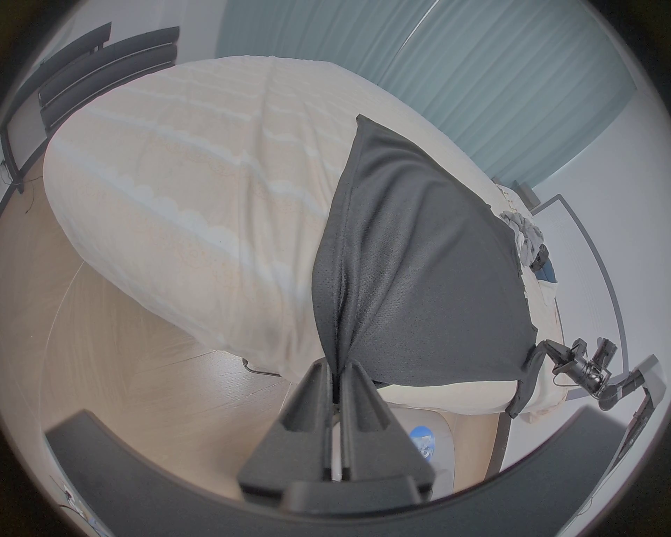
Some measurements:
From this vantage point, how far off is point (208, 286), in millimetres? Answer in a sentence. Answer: Point (208, 286) sits 104 mm from the camera.
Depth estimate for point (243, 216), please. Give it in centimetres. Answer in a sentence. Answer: The distance between the lens and point (243, 216) is 12.4 cm.
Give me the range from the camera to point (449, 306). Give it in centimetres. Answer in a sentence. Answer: In this image, the depth of point (449, 306) is roughly 17.4 cm.
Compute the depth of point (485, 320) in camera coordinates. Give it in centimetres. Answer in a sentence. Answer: Point (485, 320) sits 19.1 cm from the camera.
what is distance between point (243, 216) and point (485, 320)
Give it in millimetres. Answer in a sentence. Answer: Measured point to point, point (243, 216) and point (485, 320) are 295 mm apart.
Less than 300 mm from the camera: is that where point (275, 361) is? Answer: yes
